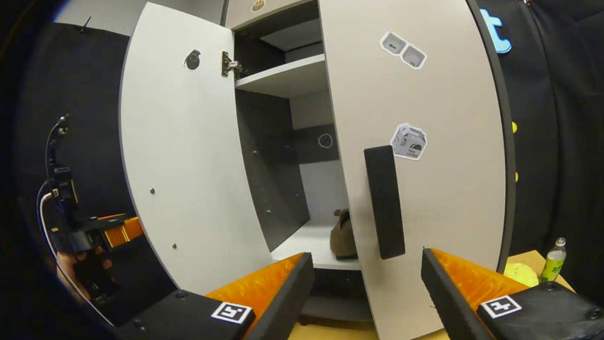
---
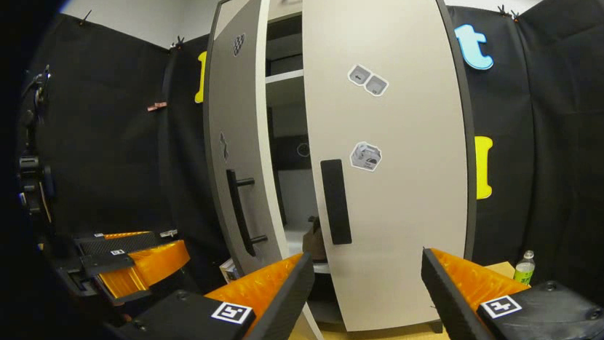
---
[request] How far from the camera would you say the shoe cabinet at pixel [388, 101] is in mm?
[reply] 323 mm.
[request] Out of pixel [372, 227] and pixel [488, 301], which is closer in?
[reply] Pixel [488, 301].
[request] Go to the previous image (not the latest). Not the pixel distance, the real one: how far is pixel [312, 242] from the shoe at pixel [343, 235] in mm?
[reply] 144 mm.
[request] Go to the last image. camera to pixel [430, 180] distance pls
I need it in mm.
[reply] 326 mm.
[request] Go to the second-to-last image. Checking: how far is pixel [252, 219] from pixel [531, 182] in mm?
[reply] 1130 mm.
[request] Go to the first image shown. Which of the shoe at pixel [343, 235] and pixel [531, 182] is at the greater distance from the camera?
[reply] Pixel [531, 182].
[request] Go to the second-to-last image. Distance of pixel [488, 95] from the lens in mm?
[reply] 243 mm.
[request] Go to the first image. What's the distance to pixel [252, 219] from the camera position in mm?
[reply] 495 mm.
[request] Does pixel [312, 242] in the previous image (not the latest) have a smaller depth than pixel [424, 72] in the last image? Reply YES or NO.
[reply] NO.
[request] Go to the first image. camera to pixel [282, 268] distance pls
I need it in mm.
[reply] 129 mm.
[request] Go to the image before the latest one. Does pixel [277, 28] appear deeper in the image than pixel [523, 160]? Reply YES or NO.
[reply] NO.
